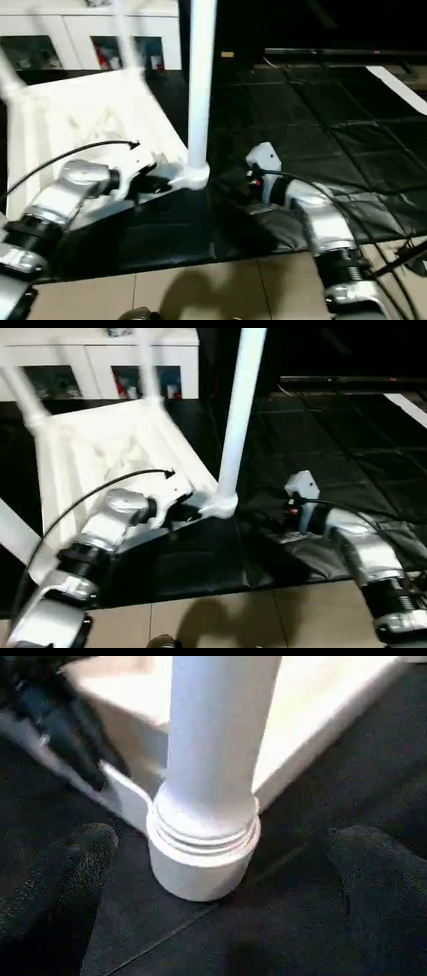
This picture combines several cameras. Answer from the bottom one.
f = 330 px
the surface at (197, 906) depth:
18.8cm.
the surface at (10, 752) depth:
27.2cm.
the surface at (42, 774) compared to the surface at (318, 859), nearer:
The surface at (318, 859).
the surface at (109, 885) compared to the surface at (73, 822), nearer:
The surface at (109, 885).
